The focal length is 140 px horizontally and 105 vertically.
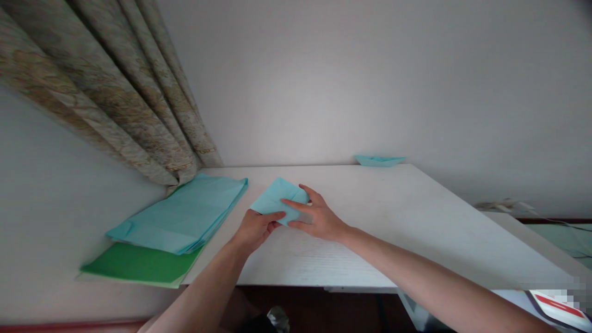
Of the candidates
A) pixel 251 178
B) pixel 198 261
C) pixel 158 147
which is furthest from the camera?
pixel 251 178

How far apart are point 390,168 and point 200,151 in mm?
733

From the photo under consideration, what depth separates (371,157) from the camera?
0.60 m

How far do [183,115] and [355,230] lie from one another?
0.57 metres

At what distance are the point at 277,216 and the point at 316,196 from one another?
0.340 ft

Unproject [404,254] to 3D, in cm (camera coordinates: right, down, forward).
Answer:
(19.5, 21.1, 24.7)

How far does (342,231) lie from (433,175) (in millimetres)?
665

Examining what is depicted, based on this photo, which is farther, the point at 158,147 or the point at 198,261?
the point at 158,147

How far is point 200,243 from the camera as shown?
0.32 m

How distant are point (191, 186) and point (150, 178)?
0.438ft

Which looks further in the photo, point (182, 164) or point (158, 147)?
point (182, 164)

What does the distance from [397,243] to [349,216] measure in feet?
0.36

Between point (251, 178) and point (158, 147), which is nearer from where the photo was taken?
point (158, 147)

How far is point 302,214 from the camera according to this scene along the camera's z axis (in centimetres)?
32.6

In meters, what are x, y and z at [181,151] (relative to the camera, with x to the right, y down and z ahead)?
(-0.308, -0.040, 0.400)

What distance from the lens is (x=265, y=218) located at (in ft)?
0.95

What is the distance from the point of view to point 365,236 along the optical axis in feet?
0.87

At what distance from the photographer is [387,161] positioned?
1.906 ft

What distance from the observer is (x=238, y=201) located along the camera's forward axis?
0.45m

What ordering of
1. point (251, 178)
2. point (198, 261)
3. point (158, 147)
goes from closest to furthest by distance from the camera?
point (198, 261) → point (158, 147) → point (251, 178)

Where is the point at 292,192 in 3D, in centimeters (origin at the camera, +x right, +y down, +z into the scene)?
(0.2, 9.5, 33.9)

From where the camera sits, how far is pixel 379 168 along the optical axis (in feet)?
1.83

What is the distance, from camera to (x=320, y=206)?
0.31 meters
